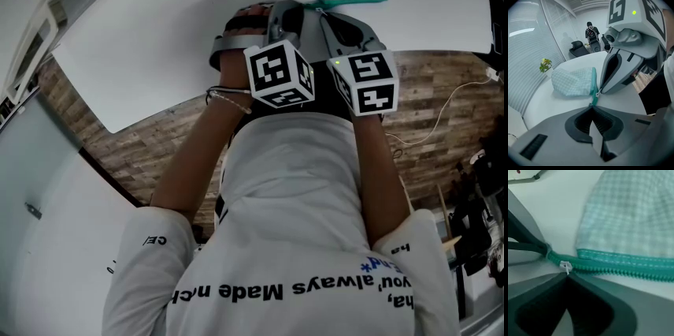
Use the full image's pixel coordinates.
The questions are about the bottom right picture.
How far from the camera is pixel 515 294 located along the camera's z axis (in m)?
0.070

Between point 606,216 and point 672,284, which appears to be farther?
point 606,216

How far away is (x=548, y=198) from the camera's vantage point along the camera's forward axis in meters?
0.215

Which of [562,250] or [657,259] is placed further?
[562,250]

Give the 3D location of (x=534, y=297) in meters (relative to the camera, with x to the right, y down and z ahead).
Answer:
(-0.034, 0.030, 0.073)

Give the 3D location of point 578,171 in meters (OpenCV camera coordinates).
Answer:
(-0.028, -0.213, 0.271)

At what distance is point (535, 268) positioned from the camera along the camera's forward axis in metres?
0.133

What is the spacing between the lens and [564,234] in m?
0.157

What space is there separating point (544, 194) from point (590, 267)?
19.6 centimetres

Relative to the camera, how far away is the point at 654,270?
10.3 centimetres

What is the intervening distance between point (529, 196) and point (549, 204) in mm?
79

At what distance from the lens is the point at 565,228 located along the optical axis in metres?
0.163

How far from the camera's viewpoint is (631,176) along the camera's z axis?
0.144 m

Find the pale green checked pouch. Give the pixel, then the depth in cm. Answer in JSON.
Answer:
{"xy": [645, 209], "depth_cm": 14.2}

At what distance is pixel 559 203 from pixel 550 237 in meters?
0.081

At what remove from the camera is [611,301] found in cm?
7.8

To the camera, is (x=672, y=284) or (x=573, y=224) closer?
(x=672, y=284)

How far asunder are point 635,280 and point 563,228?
11.0 cm
